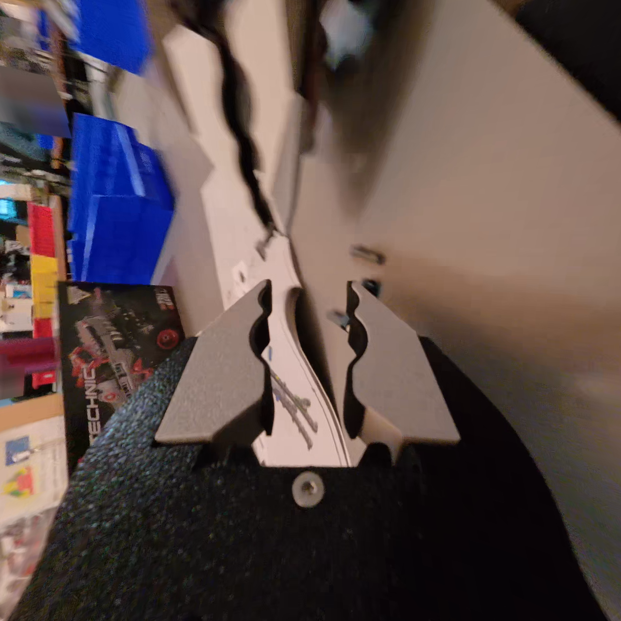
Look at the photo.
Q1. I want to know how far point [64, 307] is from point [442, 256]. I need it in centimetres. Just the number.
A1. 42.3

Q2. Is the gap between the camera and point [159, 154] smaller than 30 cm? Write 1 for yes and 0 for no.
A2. 0

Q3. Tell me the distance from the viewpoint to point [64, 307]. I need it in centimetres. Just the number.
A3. 32.6

